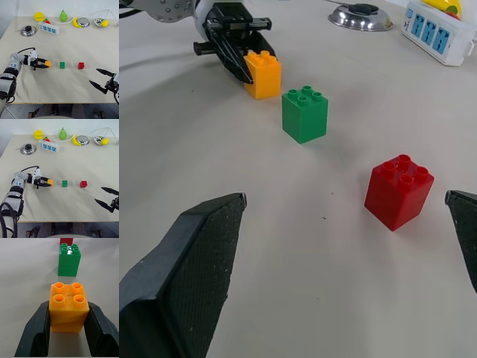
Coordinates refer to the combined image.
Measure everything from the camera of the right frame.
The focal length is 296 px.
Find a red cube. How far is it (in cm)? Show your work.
Pixel: (398, 191)
Opposite edges: (373, 215), (419, 165)
Size in the image = √((419 - 373)² + (215 - 165)²) = 68 px
Real size ≈ 4.9 cm
Distance = focal length · real size / size in the image = 296 · 4.9 / 68 = 21.3 cm
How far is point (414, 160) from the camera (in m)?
0.275
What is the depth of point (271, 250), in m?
0.190
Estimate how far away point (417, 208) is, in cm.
21.4
